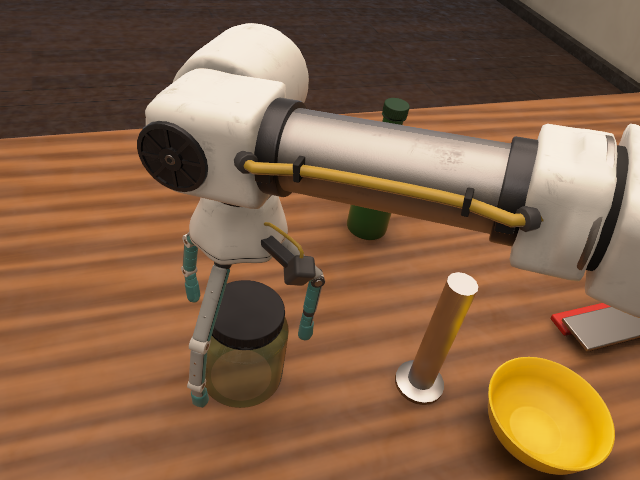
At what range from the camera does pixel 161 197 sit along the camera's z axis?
2.922 feet

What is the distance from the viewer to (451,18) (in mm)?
3986

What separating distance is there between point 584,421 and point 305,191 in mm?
515

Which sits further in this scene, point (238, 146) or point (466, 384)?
point (466, 384)

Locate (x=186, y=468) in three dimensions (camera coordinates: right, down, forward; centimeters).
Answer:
(-13.7, 23.4, 58.6)

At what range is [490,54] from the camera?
3.615 m

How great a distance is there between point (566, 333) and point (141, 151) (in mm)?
651

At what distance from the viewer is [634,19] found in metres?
3.409

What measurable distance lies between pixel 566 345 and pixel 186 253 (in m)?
0.523

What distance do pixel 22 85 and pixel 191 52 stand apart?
0.873 meters

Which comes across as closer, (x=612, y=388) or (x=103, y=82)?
(x=612, y=388)

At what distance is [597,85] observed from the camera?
3.483 m

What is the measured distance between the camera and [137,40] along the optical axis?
3117 millimetres

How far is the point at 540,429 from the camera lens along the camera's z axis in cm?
66.7

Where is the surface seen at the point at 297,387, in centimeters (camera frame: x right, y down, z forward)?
(-2.6, 17.4, 67.3)

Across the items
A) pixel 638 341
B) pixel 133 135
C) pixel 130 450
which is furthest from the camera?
pixel 133 135

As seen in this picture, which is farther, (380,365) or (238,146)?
(380,365)

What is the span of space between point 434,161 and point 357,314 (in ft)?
1.598

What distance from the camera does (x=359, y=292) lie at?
2.619 ft

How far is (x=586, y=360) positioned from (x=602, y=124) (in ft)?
2.324

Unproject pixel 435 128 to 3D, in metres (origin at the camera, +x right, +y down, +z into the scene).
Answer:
(0.234, -0.226, 1.158)

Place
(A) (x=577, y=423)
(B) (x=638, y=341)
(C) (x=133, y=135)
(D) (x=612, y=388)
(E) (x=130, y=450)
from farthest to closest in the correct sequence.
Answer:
(C) (x=133, y=135), (B) (x=638, y=341), (D) (x=612, y=388), (A) (x=577, y=423), (E) (x=130, y=450)

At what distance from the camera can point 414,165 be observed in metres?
0.305
